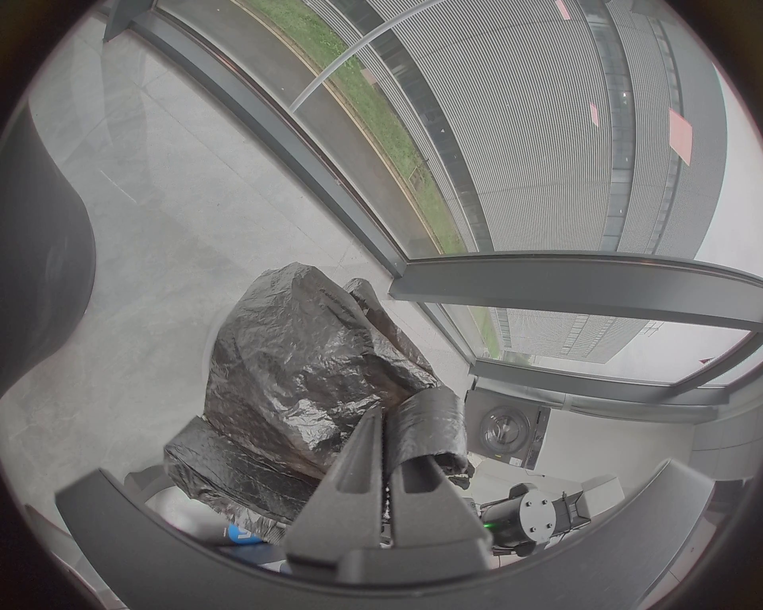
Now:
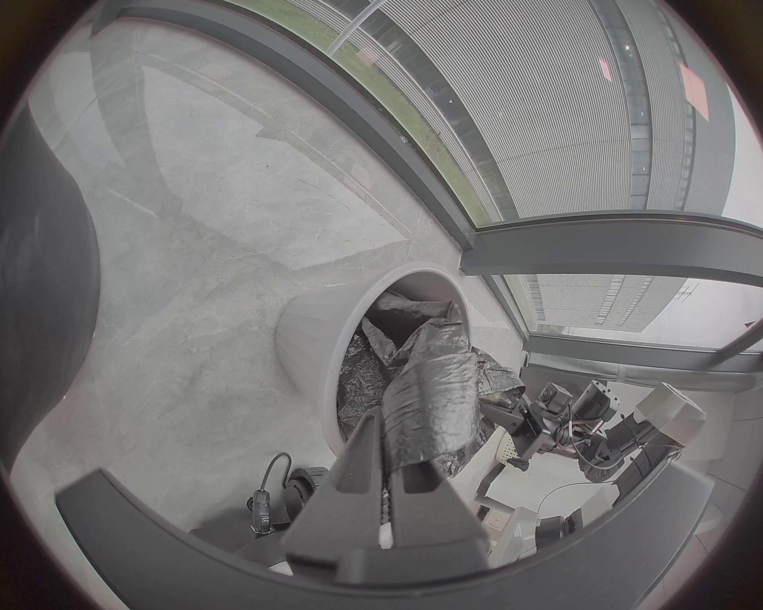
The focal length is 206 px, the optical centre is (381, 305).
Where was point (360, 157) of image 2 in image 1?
[297, 196]
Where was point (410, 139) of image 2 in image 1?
[345, 181]
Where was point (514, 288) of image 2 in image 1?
[459, 316]
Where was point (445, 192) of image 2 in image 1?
[376, 226]
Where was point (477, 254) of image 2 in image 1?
[408, 282]
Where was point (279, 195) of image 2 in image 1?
[223, 228]
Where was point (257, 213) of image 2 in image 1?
[206, 241]
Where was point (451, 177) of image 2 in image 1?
[382, 214]
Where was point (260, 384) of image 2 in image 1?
[194, 365]
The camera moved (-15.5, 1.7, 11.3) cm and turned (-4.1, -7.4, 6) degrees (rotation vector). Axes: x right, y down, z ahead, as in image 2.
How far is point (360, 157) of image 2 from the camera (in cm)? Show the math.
Match in image 1: (297, 196)
Lens distortion: too large to triangulate
Depth: about 40.1 cm
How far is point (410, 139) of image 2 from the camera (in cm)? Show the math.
Match in image 1: (345, 181)
Lens distortion: too large to triangulate
Depth: about 43.9 cm
